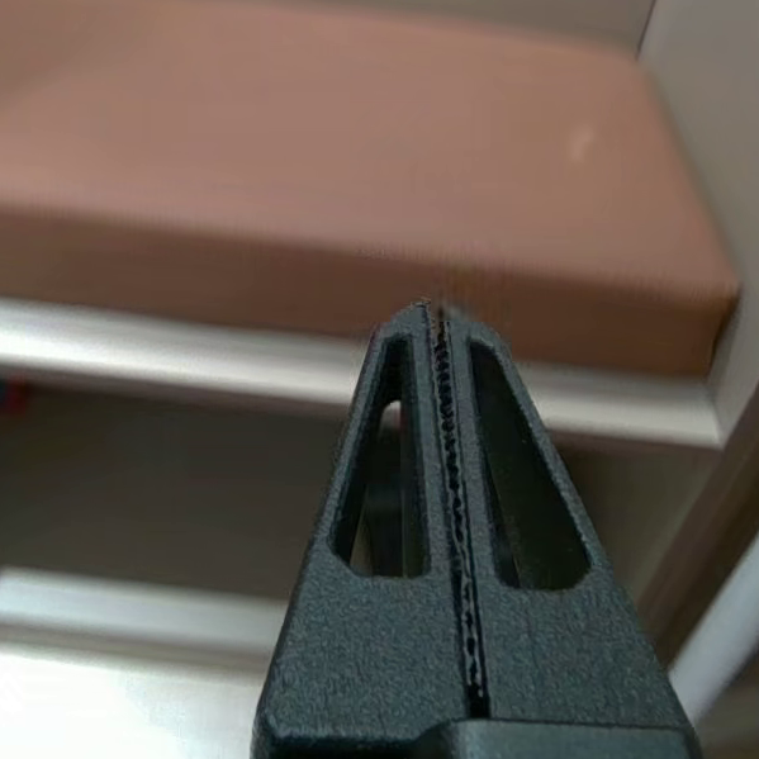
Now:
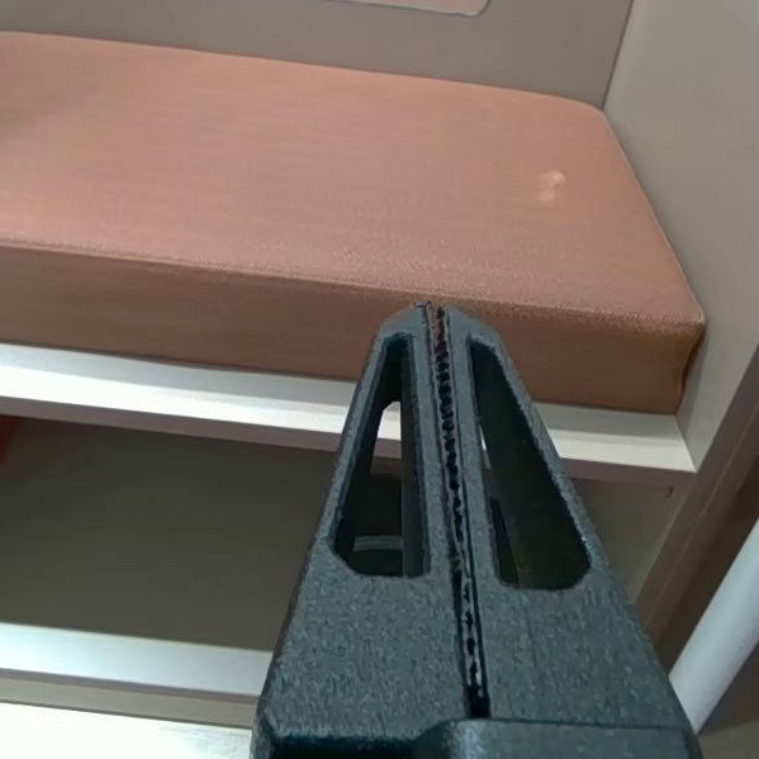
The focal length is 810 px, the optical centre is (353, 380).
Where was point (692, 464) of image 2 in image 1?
[719, 435]
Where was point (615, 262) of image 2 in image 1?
[646, 225]
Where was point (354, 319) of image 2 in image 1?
[376, 284]
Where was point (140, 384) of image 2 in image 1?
[158, 348]
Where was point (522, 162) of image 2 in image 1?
[552, 115]
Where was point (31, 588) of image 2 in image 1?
[54, 541]
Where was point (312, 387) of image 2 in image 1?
[333, 351]
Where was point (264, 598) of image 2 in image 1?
[284, 553]
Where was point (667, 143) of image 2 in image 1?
[704, 96]
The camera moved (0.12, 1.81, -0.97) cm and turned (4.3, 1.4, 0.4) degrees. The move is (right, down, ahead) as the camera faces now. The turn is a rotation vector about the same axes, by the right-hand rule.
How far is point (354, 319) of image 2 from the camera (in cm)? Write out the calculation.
In image 1: (376, 284)
Lens distortion: small
With the camera's turn undone = (376, 284) rotated by (-4.3, -1.4, -0.4) degrees = (356, 345)
Shift in y = 345 - 319 = 26 px
Pixels from centre = 345 - 380 = -35 px
Depth = (focal length * move down - pixels from centre * move ahead) / shift = (810 * 1.81 - (-35) * (-0.97)) / 26 = (1466.1 - 33.95) / 26 = 1432.15 / 26 = 55.1 cm
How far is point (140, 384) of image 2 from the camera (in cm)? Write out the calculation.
In image 1: (158, 348)
Lens distortion: small
With the camera's turn undone = (158, 348) rotated by (-4.3, -1.4, -0.4) degrees = (137, 410)
Shift in y = 410 - 384 = 26 px
Pixels from centre = 410 - 380 = 30 px
Depth = (focal length * move down - pixels from centre * move ahead) / shift = (810 * 1.81 - 30 * (-0.97)) / 26 = (1466.1 - (-29.1)) / 26 = 1495.2 / 26 = 57.5 cm
